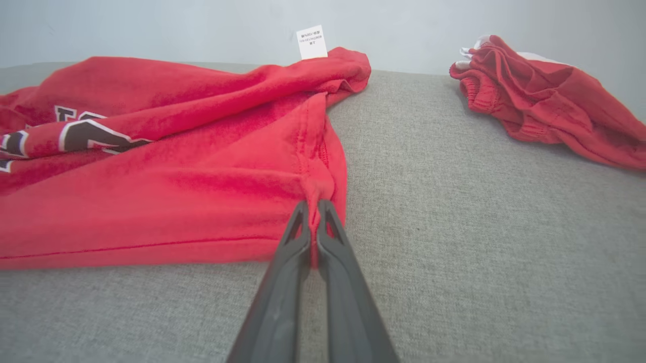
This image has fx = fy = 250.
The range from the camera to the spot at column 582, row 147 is 18.0 cm.
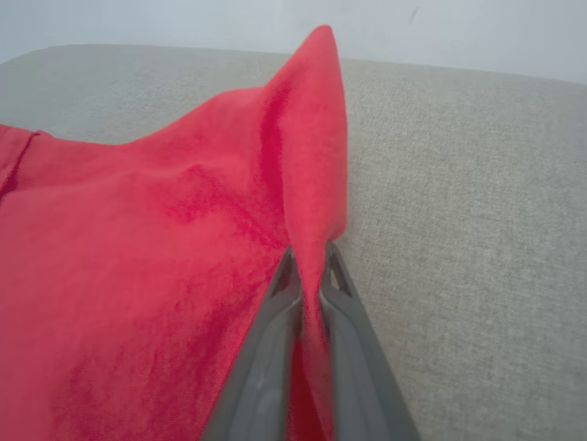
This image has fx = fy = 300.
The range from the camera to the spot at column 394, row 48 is 42.1 cm.
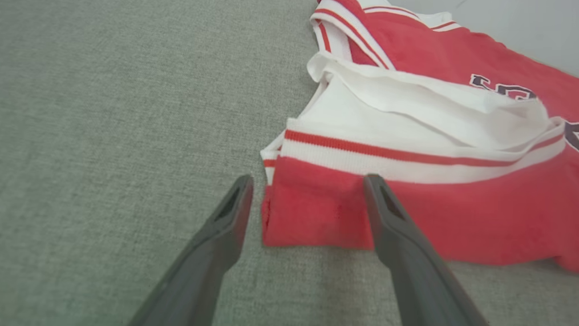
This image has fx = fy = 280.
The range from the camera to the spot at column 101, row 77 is 14.5 cm.
